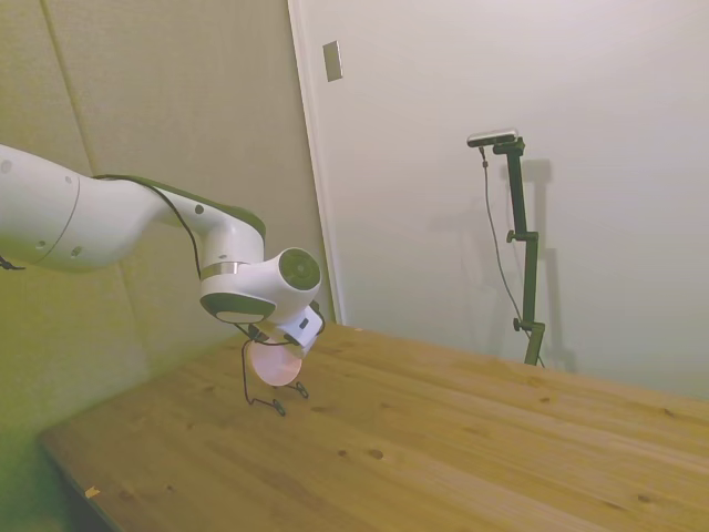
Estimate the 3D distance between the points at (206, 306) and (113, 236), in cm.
18.8
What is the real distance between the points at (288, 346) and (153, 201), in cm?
38.2
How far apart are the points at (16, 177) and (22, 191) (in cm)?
1.3
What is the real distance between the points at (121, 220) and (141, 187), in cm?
7.0
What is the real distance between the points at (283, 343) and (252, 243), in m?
0.239
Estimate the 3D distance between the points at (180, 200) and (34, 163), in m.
0.183
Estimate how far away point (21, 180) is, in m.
0.412
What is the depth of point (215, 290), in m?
0.620
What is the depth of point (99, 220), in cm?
46.3
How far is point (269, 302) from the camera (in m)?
0.649
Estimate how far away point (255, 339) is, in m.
0.905
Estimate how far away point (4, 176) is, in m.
0.402
